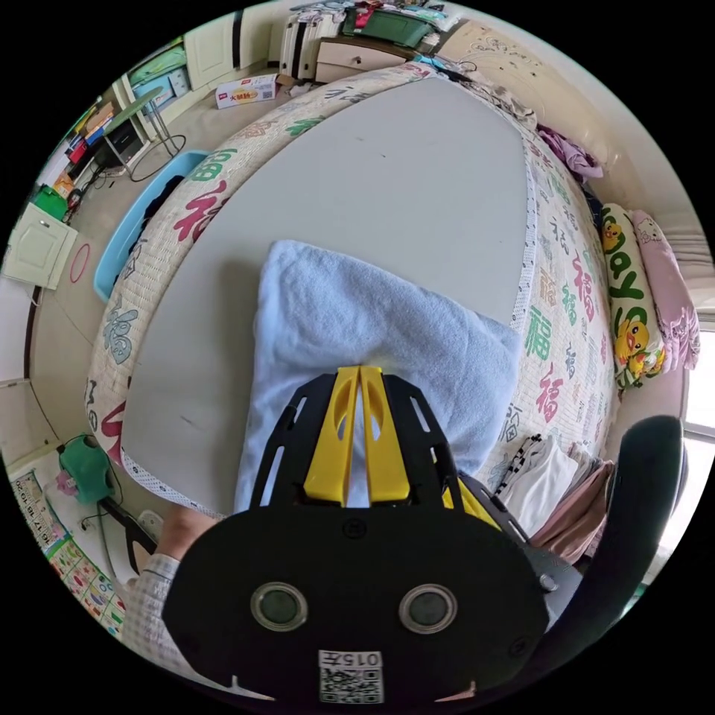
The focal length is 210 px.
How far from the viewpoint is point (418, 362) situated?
158 millimetres

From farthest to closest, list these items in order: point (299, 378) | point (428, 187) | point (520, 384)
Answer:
1. point (520, 384)
2. point (428, 187)
3. point (299, 378)

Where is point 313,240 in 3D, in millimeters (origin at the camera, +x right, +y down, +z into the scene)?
(-52, -139, 206)

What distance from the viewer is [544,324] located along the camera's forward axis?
1.054ft

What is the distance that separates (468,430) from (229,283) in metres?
0.28

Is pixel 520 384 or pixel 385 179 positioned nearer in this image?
pixel 385 179

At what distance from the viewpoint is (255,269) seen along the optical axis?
194mm

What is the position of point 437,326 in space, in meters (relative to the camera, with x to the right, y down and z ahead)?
(0.059, -0.029, 0.151)

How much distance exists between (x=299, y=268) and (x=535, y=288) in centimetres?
43.8

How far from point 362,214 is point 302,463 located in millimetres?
264

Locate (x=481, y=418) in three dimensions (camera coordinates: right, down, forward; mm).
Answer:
(111, 49, 169)

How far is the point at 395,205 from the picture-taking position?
223 millimetres

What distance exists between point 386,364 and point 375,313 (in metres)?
0.04

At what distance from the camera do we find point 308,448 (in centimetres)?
7.4

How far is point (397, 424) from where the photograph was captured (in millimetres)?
85

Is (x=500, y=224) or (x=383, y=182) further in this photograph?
(x=500, y=224)

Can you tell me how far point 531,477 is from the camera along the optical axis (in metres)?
0.28

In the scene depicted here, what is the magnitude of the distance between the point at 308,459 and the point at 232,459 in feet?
0.63

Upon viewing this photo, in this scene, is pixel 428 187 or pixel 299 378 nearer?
pixel 299 378

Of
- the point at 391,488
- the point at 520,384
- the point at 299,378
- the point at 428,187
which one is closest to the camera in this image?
the point at 391,488

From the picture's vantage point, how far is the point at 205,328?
184 millimetres

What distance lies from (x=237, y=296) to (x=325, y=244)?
0.11 m

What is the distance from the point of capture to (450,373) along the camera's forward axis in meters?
0.16
